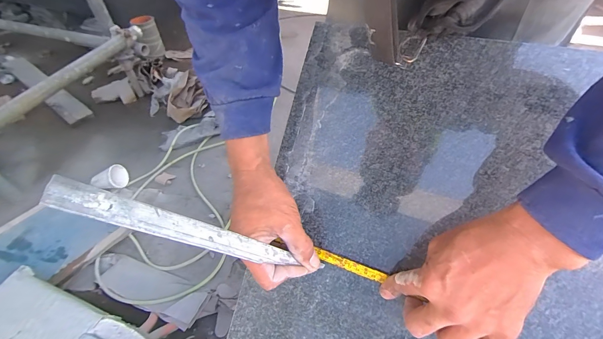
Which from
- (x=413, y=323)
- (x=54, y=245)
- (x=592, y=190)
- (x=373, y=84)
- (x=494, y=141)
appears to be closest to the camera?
(x=592, y=190)

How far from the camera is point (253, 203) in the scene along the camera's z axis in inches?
12.75

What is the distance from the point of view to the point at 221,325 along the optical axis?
2.380ft

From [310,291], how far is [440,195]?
19.6cm

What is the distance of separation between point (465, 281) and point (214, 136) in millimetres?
1064

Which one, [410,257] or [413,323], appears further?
[410,257]

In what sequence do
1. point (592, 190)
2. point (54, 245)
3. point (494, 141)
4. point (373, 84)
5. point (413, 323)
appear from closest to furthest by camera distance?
point (592, 190) < point (413, 323) < point (494, 141) < point (373, 84) < point (54, 245)

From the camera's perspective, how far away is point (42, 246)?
0.822 m

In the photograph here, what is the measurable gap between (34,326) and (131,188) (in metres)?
0.535

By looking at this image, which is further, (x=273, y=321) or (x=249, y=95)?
(x=273, y=321)

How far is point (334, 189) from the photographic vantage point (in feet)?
1.271

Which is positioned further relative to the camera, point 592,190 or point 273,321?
point 273,321

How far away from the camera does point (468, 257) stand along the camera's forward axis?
0.258 m

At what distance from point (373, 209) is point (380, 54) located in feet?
0.608

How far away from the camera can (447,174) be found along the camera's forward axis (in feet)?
1.160

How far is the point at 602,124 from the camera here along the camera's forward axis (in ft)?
0.690

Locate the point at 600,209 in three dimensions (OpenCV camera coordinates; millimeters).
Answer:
(200, 27, 203)

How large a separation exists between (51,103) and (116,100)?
0.250 meters

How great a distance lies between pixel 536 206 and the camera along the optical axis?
23.0 cm

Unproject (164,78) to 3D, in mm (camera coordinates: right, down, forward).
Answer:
(-578, -383, 1284)

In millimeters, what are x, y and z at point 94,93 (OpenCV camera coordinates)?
(-951, -351, 1400)

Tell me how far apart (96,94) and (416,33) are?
60.80 inches

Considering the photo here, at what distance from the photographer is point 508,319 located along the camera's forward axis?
25.2 centimetres
